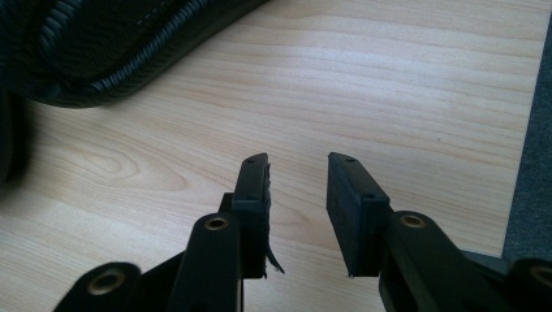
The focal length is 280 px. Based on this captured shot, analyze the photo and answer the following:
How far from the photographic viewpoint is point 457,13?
0.544ft

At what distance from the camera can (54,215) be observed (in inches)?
7.71

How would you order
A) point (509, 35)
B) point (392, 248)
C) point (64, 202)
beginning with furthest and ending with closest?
point (64, 202) → point (509, 35) → point (392, 248)

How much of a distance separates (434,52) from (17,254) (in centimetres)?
30.4

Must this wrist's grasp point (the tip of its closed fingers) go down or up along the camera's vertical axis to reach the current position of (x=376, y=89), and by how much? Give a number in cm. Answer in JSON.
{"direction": "up", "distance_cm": 4.6}

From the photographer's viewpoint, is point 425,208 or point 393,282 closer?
point 393,282

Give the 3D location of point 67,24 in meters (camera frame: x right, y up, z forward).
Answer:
(-0.101, 0.064, 0.136)

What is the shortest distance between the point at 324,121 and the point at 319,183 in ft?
0.124

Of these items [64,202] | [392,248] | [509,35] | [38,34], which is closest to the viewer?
[392,248]

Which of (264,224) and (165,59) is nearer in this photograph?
(264,224)

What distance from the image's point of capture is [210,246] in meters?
0.063

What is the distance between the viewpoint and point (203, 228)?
0.227 feet

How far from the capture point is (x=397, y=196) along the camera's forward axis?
0.159 metres

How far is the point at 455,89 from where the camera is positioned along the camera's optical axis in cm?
16.1

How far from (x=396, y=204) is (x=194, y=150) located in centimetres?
12.7

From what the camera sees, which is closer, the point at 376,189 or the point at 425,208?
the point at 376,189

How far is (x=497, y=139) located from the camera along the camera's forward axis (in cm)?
15.3

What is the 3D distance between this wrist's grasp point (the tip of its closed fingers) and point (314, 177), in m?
0.058

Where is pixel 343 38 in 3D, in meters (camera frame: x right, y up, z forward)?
(0.042, 0.073, 0.176)

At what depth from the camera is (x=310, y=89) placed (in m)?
0.176

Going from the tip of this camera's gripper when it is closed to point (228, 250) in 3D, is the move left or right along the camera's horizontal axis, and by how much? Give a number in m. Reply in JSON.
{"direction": "left", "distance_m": 0.019}

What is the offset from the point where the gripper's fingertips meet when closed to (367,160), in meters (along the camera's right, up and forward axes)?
(0.045, 0.004, 0.052)

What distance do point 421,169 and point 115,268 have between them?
0.153m

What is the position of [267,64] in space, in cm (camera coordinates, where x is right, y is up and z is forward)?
(-0.5, 5.9, 18.3)

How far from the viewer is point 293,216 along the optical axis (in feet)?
0.549

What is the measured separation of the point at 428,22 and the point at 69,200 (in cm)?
26.1

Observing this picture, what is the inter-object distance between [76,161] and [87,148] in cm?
1.3
